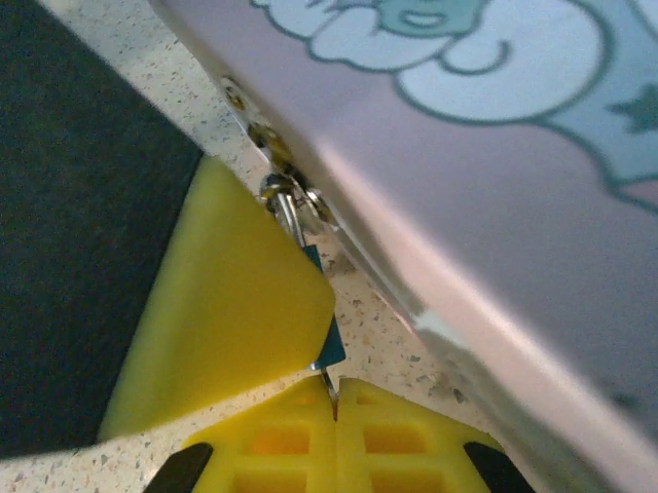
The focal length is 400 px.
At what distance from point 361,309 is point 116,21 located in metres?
0.268

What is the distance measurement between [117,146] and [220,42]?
34mm

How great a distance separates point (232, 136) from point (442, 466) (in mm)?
153

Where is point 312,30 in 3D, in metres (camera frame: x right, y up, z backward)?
(-0.003, 0.035, -0.064)

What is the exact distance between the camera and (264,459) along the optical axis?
6.0 cm

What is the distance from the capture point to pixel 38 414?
1.69 inches

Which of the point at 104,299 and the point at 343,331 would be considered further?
the point at 343,331

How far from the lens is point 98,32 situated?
0.263 metres

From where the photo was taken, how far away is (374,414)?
0.073 meters

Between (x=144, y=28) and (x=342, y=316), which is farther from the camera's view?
(x=144, y=28)

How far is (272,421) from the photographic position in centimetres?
7.2

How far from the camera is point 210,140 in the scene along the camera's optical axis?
17.7 centimetres

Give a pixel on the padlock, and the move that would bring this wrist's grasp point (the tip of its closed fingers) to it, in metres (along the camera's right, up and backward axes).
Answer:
[280,191], offset (-0.012, 0.048, 0.005)

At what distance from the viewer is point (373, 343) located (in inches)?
4.50

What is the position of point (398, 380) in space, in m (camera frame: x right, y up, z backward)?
(0.018, -0.035, -0.108)

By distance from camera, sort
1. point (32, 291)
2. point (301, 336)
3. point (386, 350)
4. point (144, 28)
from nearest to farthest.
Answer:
point (32, 291), point (301, 336), point (386, 350), point (144, 28)

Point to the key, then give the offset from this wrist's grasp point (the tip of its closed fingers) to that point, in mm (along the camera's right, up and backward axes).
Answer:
[329,383], offset (-2, 5, 5)

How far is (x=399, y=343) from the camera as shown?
112mm

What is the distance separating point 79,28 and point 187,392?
321 mm
